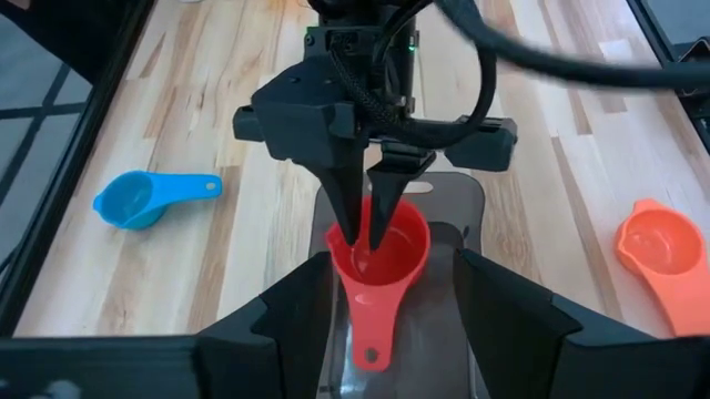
the dark grey basket at pixel x=466, y=211 L/R of the gripper: right
distance from fingertips to the red measuring cup at pixel x=387, y=272: 22 cm
the dark grey basket at pixel x=466, y=211 forward offset from the jaw tips along the gripper's pointing direction: 25 cm
